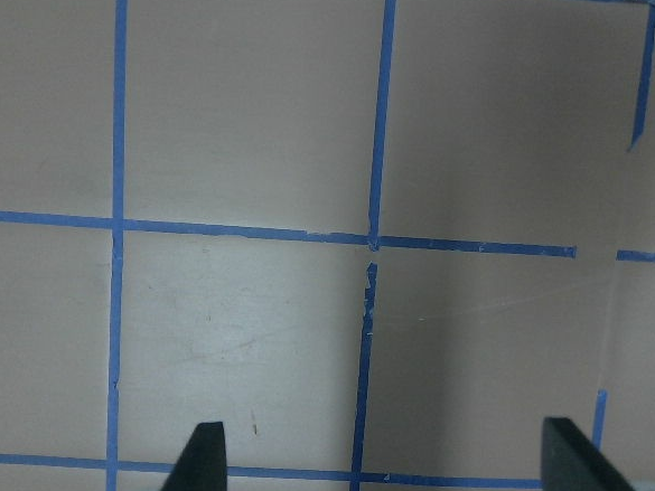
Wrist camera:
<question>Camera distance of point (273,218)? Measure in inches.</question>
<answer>19.4 inches</answer>
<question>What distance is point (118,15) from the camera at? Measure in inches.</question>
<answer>18.5 inches</answer>
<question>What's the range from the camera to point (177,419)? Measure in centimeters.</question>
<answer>51.4 centimeters</answer>
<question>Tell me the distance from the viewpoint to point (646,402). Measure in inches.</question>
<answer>20.2 inches</answer>
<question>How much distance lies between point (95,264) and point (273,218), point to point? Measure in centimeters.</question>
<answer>17.4 centimeters</answer>
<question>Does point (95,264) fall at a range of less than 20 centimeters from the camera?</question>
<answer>no</answer>
